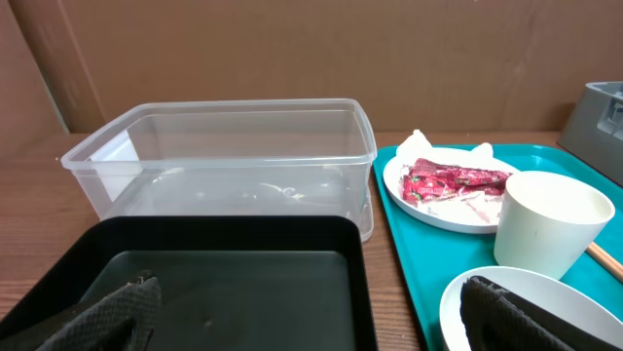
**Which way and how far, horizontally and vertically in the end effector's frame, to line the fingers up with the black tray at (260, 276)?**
left: 0.05m and down: 0.15m

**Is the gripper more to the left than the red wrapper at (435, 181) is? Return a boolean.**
true

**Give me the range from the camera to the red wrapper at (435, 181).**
about 0.39m

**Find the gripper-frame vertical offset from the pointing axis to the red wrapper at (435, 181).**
down: 0.11m

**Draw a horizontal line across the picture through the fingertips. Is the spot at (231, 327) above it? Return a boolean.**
false

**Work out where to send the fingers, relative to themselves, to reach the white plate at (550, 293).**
right: 0.18m, down: 0.11m and forward: 0.10m

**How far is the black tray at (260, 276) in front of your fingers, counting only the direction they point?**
about 0.16m

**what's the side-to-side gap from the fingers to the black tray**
left: 0.05m

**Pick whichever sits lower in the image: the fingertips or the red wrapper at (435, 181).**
the fingertips

